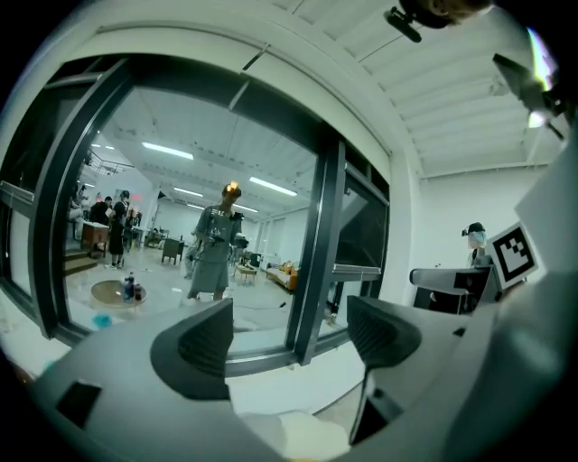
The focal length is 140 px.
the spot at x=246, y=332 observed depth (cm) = 94.3
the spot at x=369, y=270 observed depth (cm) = 108.6
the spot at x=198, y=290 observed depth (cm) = 125.6
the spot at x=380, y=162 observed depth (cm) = 111.6
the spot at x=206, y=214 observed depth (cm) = 130.2
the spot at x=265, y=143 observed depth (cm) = 202.2
